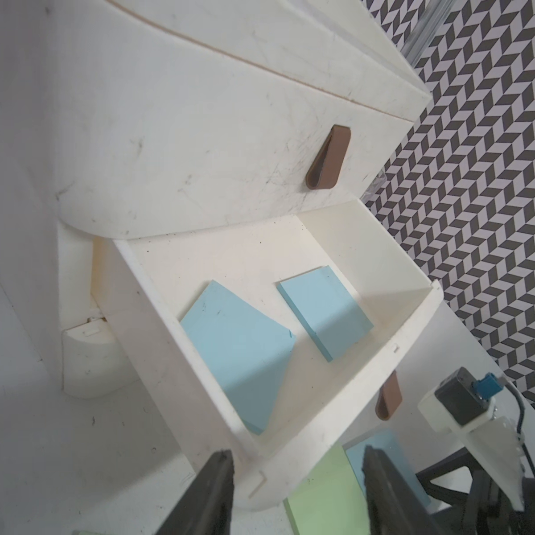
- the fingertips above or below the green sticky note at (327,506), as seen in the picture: above
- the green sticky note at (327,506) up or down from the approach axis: down
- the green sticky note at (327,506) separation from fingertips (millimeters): 217
